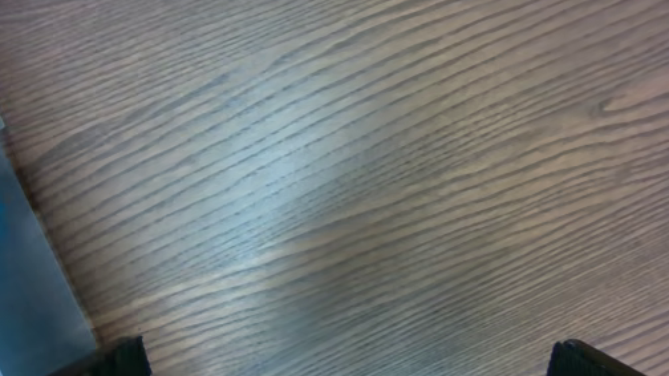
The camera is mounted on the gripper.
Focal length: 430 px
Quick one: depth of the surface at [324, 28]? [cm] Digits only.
30.5
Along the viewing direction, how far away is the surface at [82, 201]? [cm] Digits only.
29.6
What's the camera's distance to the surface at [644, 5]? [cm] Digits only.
31.8
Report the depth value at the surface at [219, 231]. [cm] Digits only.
30.1
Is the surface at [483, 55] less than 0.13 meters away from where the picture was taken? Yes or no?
no
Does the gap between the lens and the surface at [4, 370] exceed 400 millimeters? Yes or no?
no
